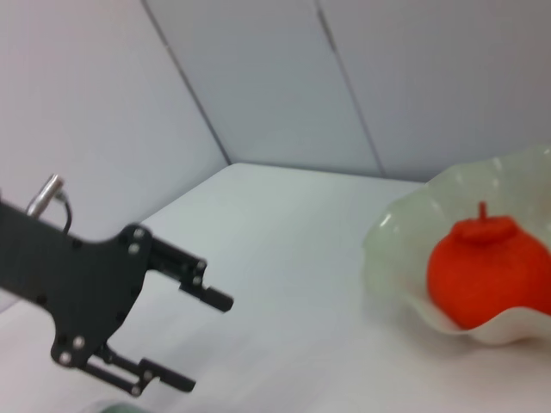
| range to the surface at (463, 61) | 48.4cm |
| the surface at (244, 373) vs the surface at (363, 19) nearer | the surface at (244, 373) |
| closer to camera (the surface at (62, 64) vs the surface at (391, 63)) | the surface at (391, 63) |
